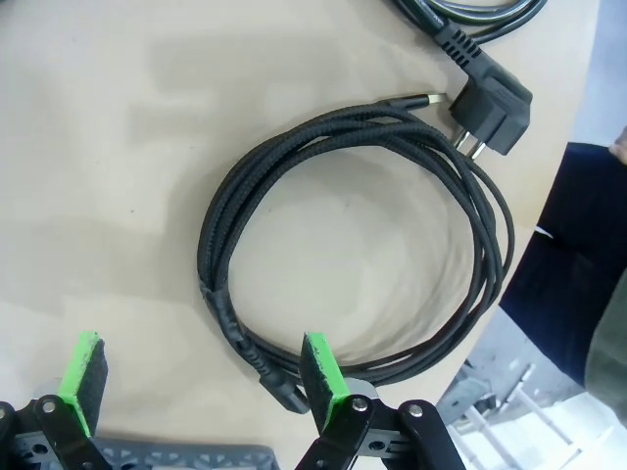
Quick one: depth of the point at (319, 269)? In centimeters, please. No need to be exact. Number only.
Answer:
18
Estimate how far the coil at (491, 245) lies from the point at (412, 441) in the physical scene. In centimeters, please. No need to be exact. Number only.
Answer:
12
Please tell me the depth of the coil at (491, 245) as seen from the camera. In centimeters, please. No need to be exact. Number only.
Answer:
17
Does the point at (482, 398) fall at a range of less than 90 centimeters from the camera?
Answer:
No
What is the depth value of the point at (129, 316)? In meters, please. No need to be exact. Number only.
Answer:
0.16
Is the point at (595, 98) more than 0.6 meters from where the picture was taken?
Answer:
Yes
